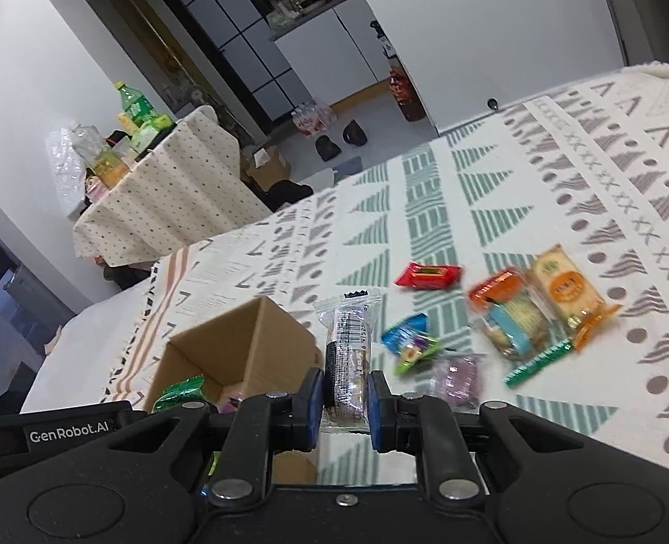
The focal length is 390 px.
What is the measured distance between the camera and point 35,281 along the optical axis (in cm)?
165.7

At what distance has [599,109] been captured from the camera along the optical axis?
396 mm

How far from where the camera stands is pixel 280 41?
2.292 meters

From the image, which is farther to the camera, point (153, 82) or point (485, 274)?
point (153, 82)

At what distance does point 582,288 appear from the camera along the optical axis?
0.251 meters

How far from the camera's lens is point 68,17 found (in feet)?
3.915

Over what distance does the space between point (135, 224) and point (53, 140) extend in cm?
119.7

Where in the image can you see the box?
[243,342]

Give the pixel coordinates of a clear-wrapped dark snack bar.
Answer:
[346, 353]

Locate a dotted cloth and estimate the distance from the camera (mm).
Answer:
(165,197), 916 mm

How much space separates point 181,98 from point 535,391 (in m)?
3.290

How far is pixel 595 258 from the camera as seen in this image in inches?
11.17

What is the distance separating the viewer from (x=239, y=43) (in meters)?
2.757

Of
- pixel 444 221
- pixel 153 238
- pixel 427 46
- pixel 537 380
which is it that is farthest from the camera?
pixel 427 46

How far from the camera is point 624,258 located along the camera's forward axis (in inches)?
10.44

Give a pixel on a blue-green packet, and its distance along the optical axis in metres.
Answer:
(408, 342), 0.319 metres

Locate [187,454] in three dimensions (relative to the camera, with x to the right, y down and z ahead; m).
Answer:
(-0.031, 0.038, 0.071)

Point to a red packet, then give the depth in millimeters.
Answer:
(426, 275), 377 millimeters

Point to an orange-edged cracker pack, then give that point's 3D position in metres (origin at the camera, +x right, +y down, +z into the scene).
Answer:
(569, 296), at (0.178, 0.017, 0.255)

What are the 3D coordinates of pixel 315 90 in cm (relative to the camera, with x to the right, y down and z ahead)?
(-14.1, -129.4, 254.5)

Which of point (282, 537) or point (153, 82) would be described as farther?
point (153, 82)

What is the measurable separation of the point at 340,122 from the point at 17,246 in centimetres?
207.1

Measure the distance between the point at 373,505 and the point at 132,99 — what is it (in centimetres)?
122.9
